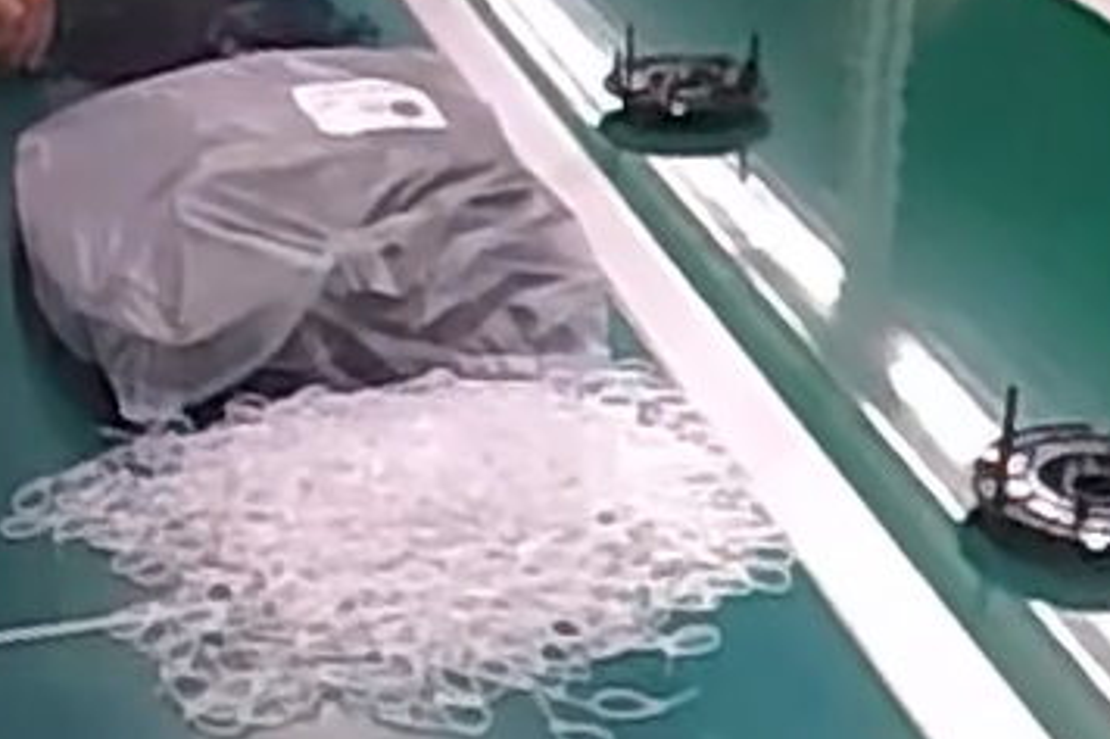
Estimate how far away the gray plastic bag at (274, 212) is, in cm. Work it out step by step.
Edge pixels: (30, 295), (570, 212)
Physical span ≈ 27.0 cm
Apparent span = √((570 - 30)² + (295 - 212)²) = 546 px
Focal length ≈ 2220 px
Depth = focal length · physical span / apparent span = 2220 · 27.0 / 546 = 109.8 cm
